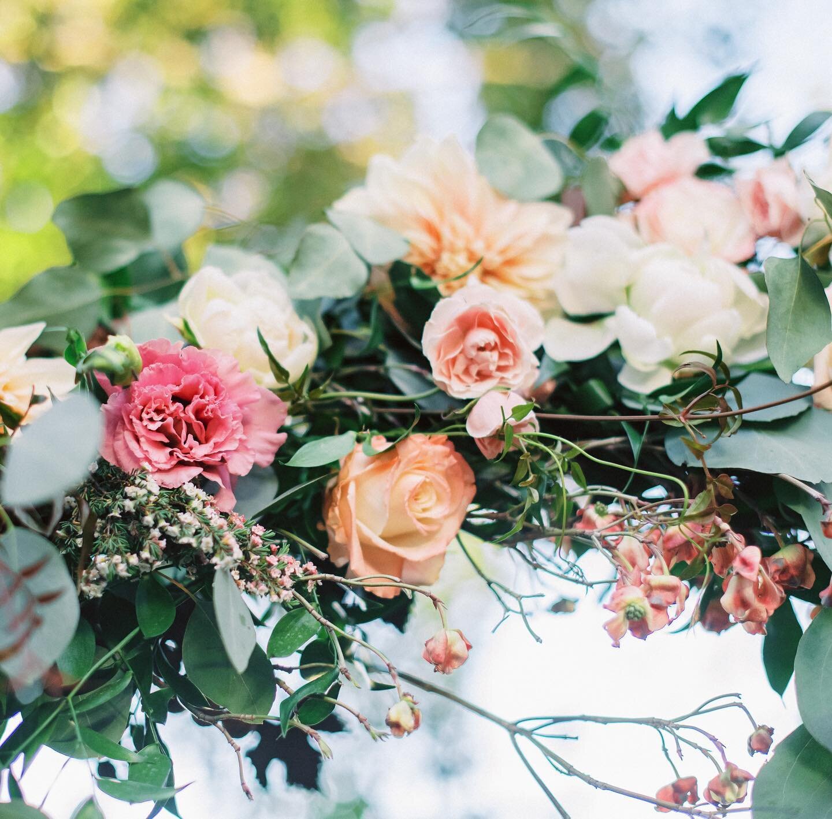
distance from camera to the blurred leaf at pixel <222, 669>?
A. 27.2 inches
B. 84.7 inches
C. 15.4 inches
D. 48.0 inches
C. 15.4 inches
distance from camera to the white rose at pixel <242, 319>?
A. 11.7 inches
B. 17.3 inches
B. 17.3 inches
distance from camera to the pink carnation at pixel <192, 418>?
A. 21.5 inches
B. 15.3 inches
B. 15.3 inches
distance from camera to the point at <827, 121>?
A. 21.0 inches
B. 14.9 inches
A. 21.0 inches
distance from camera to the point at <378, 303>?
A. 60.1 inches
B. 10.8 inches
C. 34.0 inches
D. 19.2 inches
D. 19.2 inches
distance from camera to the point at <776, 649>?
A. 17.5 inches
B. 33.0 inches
A. 17.5 inches
